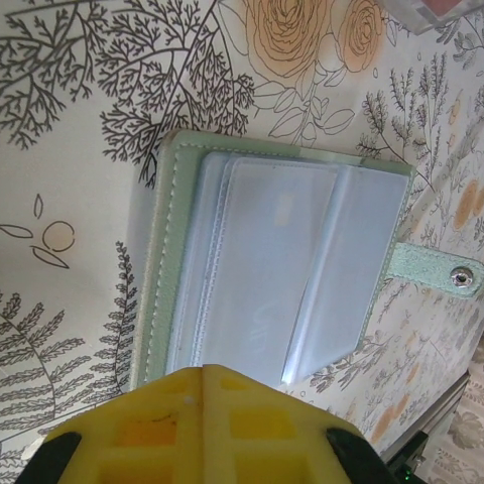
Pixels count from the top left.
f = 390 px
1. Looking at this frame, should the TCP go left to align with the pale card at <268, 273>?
No.
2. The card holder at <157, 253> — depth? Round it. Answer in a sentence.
It's 10 centimeters away.
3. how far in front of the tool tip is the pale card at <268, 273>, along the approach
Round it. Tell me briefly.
4 centimeters forward.
